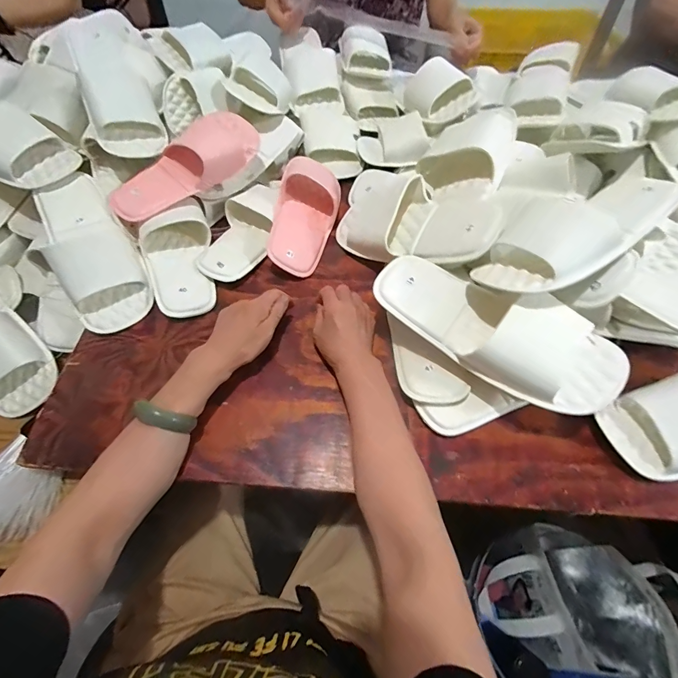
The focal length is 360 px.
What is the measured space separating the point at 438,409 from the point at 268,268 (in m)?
0.319

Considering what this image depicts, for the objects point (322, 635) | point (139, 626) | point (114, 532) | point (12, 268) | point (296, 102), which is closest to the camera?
point (114, 532)

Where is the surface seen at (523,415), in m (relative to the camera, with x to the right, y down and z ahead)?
(0.217, 0.090, 0.422)

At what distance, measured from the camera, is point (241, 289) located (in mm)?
534

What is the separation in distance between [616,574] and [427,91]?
95.6 centimetres

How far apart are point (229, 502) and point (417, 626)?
37.1 centimetres

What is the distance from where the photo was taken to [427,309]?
0.427 meters

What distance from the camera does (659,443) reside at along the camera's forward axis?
1.281ft

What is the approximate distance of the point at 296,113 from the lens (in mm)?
690

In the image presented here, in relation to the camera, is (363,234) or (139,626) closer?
(139,626)

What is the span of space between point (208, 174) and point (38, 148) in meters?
0.243

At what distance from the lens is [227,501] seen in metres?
0.551

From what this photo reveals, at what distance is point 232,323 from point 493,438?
0.331 m

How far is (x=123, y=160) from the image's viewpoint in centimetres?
57.0

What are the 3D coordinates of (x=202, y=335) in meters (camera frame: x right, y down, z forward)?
(-0.187, -0.005, 0.490)

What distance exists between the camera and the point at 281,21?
69.8 cm

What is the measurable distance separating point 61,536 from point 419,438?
35.5cm

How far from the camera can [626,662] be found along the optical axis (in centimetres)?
62.3

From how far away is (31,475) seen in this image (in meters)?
0.423

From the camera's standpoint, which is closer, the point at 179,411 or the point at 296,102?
the point at 179,411

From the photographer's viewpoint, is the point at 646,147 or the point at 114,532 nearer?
the point at 114,532

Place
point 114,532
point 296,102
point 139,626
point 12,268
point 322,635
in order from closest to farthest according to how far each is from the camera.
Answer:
point 114,532 < point 322,635 < point 139,626 < point 12,268 < point 296,102

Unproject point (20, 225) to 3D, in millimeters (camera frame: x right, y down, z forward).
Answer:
(-498, -178, 563)
